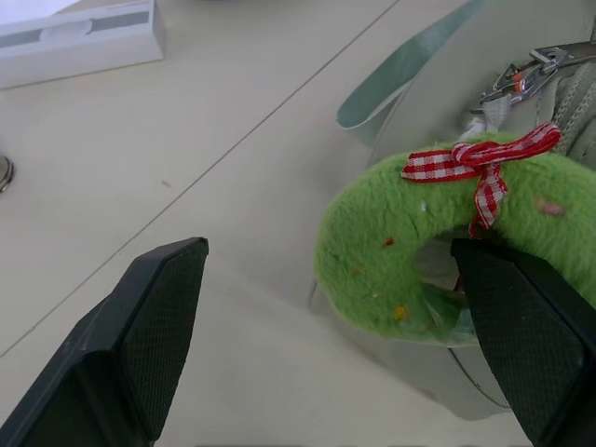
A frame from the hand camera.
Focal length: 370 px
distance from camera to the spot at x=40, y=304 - 25.4 cm
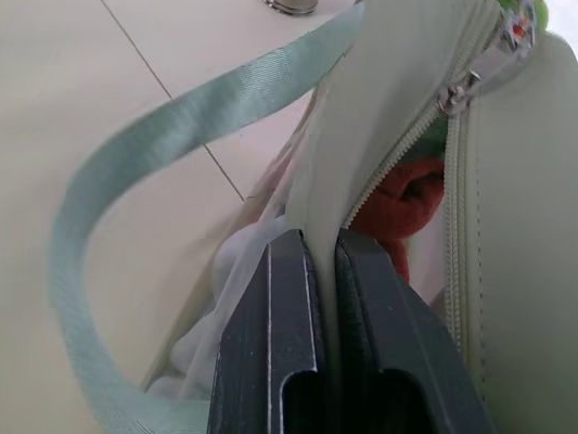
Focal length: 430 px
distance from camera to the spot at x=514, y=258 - 8.9 cm
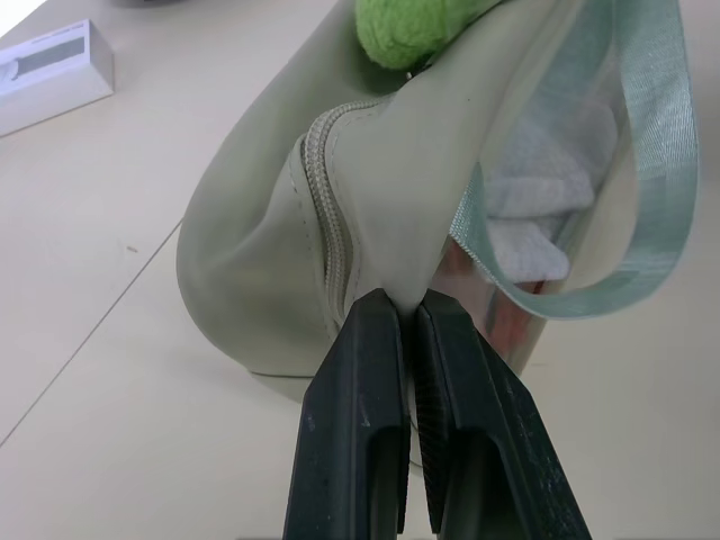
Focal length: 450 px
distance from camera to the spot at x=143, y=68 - 42.4 cm
